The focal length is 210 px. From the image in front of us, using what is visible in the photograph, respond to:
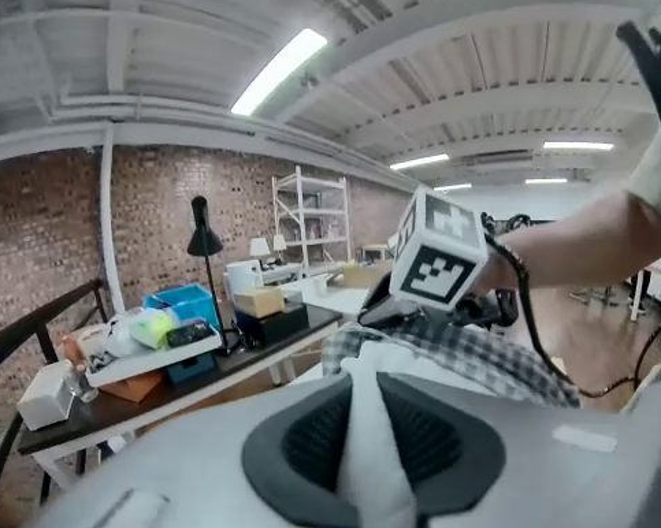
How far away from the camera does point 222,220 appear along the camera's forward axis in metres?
2.600

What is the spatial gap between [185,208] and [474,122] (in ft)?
15.194

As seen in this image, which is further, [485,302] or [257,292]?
[257,292]

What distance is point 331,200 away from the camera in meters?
3.923

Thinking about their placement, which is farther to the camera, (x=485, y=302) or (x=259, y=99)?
(x=259, y=99)

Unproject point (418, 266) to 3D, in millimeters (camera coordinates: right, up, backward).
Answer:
(70, -1, -157)

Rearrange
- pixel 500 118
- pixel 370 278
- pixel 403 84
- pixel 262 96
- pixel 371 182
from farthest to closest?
pixel 371 182 > pixel 500 118 > pixel 403 84 > pixel 262 96 > pixel 370 278

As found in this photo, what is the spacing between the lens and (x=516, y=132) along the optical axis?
270.5cm

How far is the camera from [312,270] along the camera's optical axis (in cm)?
269.9

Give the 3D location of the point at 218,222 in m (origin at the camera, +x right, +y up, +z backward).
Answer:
(-1.454, 0.541, -2.560)

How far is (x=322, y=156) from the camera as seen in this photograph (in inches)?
143.60

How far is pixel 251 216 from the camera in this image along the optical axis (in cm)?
286.6

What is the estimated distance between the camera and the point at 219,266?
2.582 m

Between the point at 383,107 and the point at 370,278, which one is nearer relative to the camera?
the point at 370,278

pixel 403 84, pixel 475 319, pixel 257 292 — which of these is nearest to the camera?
pixel 475 319

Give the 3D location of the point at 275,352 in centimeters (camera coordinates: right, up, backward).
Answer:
(-19.1, -29.7, -67.0)

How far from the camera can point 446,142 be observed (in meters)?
3.650

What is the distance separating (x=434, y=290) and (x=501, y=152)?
5.769 metres

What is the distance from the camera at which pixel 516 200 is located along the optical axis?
4.104 metres

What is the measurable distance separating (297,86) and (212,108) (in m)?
0.993

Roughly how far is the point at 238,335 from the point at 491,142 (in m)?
4.953

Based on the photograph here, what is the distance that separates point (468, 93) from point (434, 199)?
3.446 metres

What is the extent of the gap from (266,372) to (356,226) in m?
3.474
